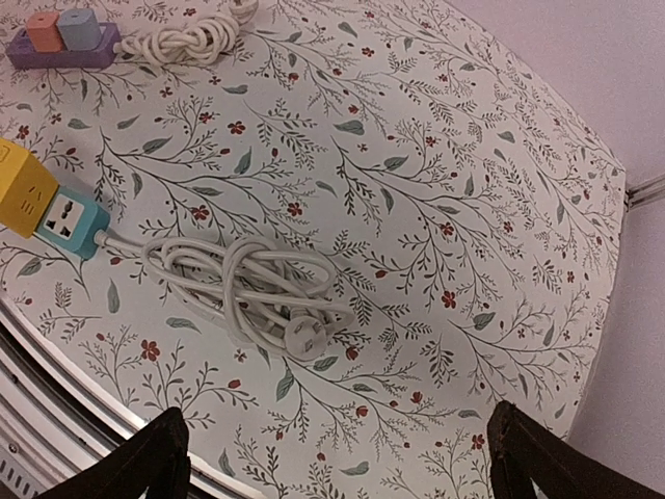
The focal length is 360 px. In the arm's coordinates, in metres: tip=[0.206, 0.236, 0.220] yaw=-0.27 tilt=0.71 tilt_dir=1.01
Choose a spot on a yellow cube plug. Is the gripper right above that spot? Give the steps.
Yellow cube plug: at (28, 186)
Spot straight below the gripper: (279, 366)
Error right in the image: about -0.217 m
Error up in the image: about 0.130 m
Image right, in the arm's axes = (cos(yaw), sin(yaw)) = (cos(-0.27), sin(-0.27)) = (0.964, -0.267)
Image up, in the arm's axes = (-sin(yaw), cos(yaw)) = (0.267, 0.964)
Move = error right * image right + error up * image up = -0.217 * (0.964, -0.267) + 0.130 * (0.267, 0.964) = (-0.174, 0.183) m
Goal = tip + move = (0.206, 0.236) + (-0.174, 0.183) = (0.032, 0.419) m
Distance to move = sqrt((-0.174)^2 + 0.183^2) = 0.253 m
Lined up (within 0.02 m)? 0.253 >= 0.02, so no
